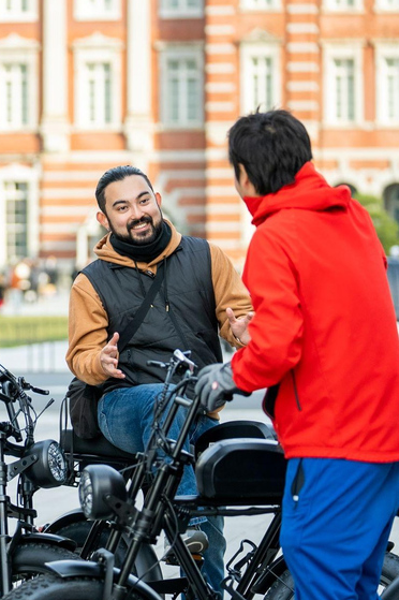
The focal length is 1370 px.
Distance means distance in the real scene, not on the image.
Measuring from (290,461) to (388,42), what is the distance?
4159cm

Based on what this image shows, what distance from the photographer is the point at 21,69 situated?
148 feet

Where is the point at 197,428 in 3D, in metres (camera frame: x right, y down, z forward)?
(-0.01, 0.45, 4.78)

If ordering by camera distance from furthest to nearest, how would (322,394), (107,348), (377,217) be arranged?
(377,217)
(107,348)
(322,394)

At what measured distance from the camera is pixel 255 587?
4214 mm

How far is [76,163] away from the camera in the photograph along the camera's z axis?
4521cm

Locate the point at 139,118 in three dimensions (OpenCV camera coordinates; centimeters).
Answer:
(-194, -591, 4456)

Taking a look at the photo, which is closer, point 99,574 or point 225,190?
point 99,574

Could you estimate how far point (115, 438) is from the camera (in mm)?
4646

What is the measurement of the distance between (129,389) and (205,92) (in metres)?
40.2

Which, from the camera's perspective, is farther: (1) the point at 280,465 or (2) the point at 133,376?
(2) the point at 133,376

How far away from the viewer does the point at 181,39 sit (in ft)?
146

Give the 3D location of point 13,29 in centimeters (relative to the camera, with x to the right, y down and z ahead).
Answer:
(-614, -892, 4507)

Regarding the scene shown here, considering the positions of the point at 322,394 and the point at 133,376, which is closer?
the point at 322,394

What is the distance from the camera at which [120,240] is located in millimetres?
4812

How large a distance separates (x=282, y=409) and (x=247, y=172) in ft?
2.11

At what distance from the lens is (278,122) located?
11.9ft

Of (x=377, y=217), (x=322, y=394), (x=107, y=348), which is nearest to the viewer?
(x=322, y=394)

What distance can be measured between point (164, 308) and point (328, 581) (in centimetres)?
148

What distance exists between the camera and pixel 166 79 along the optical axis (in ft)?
147

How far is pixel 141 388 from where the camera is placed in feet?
15.1

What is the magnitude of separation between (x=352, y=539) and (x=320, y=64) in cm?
4120

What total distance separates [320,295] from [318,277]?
5cm
